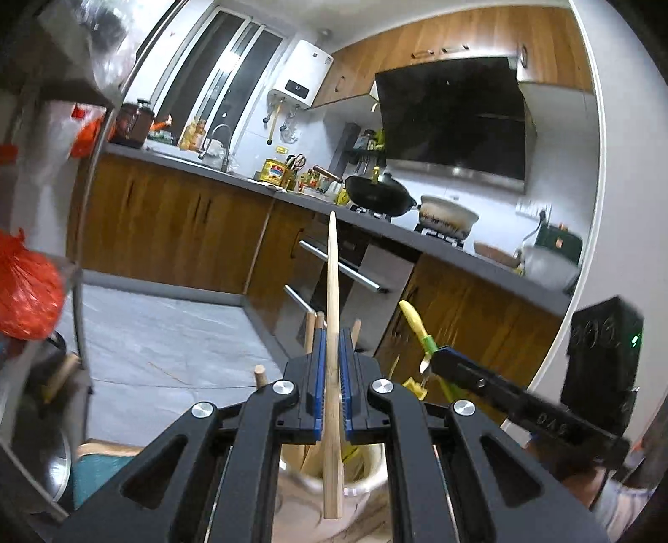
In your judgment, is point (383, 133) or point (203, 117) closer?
point (383, 133)

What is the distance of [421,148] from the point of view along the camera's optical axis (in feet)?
4.170

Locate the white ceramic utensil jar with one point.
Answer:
[303,507]

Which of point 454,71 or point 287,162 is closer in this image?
point 454,71

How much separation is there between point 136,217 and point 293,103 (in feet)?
4.844

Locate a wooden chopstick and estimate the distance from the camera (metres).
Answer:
(332, 301), 0.146 metres

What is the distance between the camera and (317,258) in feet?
3.491

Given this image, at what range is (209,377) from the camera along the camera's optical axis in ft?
3.045

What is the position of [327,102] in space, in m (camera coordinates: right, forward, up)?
(-0.040, 1.588, 1.216)

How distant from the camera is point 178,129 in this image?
149.7cm

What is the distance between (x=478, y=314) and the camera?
1.778 ft

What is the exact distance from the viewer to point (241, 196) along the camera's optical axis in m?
1.380

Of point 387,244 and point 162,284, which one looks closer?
point 387,244

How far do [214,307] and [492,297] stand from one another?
1.481m

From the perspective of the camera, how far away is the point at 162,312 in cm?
117.2

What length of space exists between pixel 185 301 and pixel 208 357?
1.733 feet

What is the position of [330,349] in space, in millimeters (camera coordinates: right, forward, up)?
(-2, 118, -37)

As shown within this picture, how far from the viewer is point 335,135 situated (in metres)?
1.865

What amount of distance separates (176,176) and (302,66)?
1.326m
